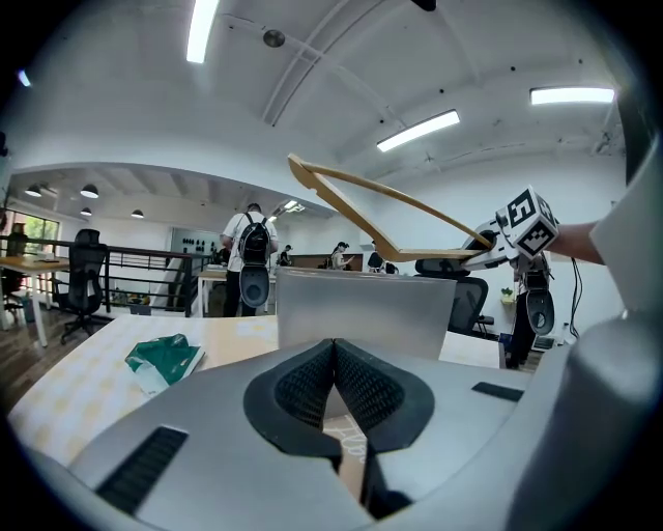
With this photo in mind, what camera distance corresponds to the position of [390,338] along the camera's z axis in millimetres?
217

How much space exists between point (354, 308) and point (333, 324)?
1.31 inches

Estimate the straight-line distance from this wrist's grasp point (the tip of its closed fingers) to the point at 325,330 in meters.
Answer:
0.079

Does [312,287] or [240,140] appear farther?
[240,140]

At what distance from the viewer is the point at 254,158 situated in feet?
7.264

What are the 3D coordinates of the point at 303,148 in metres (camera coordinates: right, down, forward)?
(-0.545, -2.313, 2.705)

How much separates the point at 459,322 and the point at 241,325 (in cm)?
115.1

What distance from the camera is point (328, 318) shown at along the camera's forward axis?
18.2 centimetres

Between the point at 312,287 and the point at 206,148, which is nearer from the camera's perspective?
the point at 312,287

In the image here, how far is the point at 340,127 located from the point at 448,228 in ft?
9.270

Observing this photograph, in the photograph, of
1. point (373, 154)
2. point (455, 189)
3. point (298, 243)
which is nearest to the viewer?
point (455, 189)

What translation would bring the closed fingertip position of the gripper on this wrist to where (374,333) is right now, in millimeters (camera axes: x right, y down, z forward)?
(54, 44, 95)

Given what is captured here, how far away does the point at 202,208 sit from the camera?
4.587 meters

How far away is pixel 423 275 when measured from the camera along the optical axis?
101.6 cm

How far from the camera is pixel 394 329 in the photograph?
0.714 ft

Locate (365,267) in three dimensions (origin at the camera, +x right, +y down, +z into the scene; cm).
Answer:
(90.4, 7.2, 400.4)

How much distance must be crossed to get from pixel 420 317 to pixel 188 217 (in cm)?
682.5

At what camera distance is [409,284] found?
21.9 cm

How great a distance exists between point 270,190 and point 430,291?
2.848 meters

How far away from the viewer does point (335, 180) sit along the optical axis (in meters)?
3.197

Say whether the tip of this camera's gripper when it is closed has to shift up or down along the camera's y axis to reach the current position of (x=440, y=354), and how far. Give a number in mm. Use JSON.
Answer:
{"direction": "down", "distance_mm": 242}

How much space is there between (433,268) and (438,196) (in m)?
2.731

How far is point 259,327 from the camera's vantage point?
1.865 ft

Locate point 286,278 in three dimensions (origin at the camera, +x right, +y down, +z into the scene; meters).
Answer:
(-0.052, 0.017, 0.182)

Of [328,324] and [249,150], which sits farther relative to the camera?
[249,150]

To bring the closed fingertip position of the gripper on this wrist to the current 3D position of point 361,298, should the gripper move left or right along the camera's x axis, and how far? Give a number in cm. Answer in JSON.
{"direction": "right", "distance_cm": 3.1}

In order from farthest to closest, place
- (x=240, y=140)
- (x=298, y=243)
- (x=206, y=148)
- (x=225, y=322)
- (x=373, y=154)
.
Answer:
1. (x=298, y=243)
2. (x=373, y=154)
3. (x=240, y=140)
4. (x=206, y=148)
5. (x=225, y=322)
